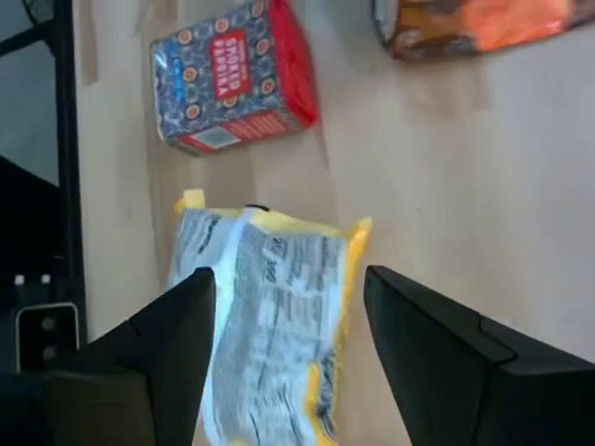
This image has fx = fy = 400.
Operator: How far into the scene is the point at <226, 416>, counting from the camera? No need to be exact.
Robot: 0.19 metres.
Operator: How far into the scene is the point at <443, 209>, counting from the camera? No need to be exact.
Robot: 0.21 metres.
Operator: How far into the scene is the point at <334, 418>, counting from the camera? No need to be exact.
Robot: 0.20 metres.
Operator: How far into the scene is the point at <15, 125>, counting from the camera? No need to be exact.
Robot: 1.50 metres.
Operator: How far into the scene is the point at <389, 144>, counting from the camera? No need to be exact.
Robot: 0.23 metres.
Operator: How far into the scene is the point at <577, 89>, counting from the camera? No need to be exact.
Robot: 0.20 metres.
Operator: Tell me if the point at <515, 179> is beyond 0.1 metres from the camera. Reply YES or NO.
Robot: YES.
